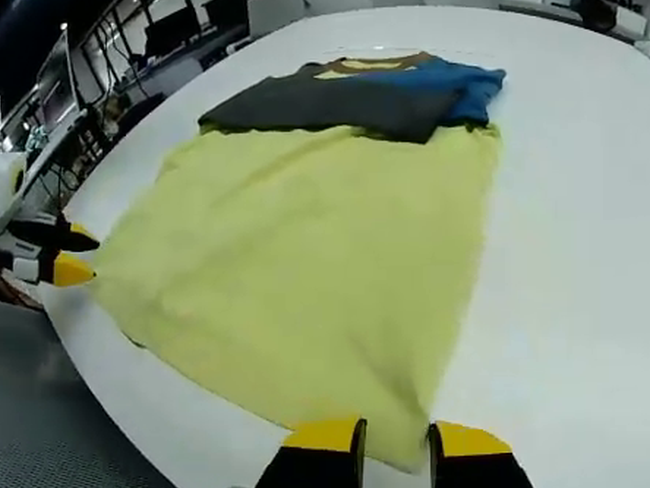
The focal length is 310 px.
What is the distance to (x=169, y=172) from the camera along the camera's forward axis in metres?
0.330

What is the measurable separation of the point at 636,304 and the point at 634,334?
0.065 feet

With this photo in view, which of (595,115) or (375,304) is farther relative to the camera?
(595,115)

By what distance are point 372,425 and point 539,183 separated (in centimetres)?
18.2

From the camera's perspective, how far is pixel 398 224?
0.576 feet

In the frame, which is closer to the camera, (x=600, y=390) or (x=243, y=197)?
(x=600, y=390)

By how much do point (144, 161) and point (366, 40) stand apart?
1.439 feet

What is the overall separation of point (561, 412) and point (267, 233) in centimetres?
19.5

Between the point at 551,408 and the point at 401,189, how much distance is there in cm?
15.3

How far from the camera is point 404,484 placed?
93 mm

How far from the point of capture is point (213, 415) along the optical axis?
0.446 ft

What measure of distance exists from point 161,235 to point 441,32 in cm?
57.4

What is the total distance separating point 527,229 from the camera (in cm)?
15.0

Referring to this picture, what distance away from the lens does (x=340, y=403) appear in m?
0.123

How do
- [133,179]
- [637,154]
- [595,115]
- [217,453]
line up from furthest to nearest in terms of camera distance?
[133,179]
[595,115]
[637,154]
[217,453]

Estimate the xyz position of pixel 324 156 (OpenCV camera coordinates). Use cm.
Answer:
(-0.2, -7.0, 24.2)

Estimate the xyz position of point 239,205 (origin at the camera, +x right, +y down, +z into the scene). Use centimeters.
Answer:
(-6.7, -3.0, 23.5)

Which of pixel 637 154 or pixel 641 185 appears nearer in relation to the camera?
pixel 641 185

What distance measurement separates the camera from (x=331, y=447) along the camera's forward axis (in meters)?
0.081

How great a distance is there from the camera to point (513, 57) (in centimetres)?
33.5

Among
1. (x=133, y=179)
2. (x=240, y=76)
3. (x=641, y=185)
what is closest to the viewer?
(x=641, y=185)

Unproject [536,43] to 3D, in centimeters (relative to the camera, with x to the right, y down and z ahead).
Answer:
(35.9, -39.9, 38.7)

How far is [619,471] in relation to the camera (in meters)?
0.057
